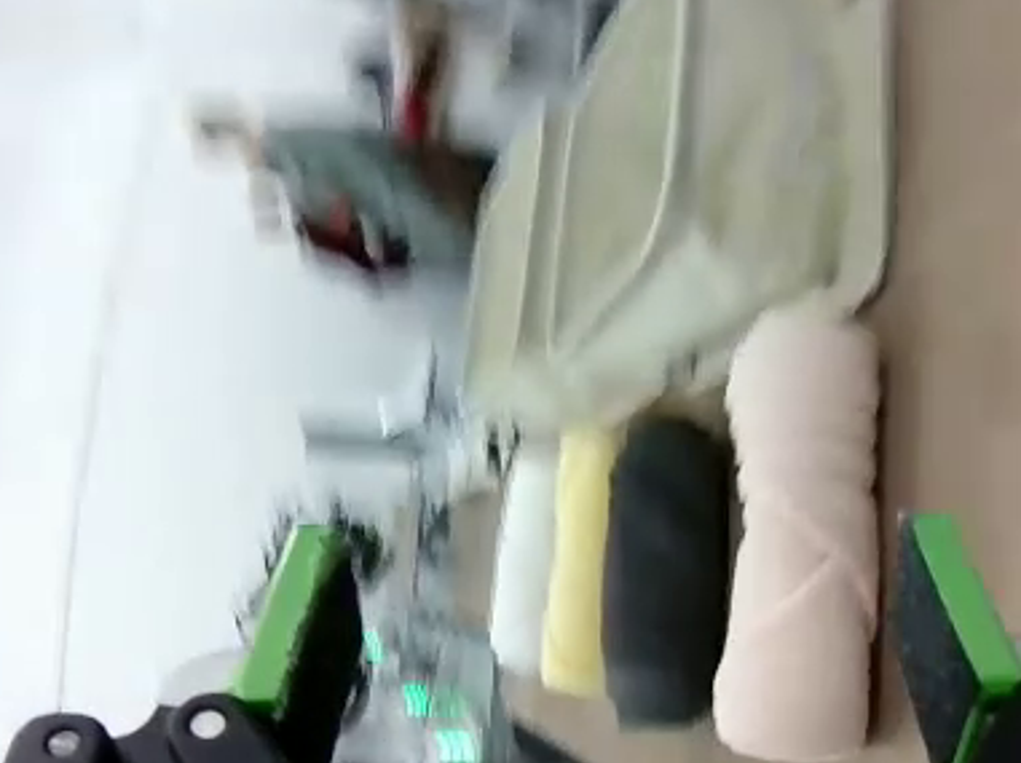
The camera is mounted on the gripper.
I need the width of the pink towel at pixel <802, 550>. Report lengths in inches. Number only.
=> 2.6
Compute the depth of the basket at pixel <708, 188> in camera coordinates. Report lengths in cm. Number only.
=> 48.1
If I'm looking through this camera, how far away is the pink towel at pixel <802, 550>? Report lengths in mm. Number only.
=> 440
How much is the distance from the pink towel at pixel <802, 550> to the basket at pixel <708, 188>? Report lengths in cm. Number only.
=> 18.2
